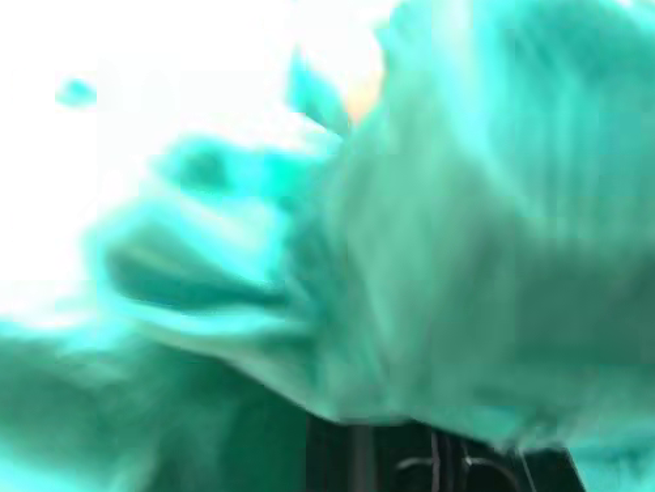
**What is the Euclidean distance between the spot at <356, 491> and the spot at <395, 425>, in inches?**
0.4 in.

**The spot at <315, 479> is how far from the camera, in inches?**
2.5 in.

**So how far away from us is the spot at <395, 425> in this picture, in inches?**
2.6 in.

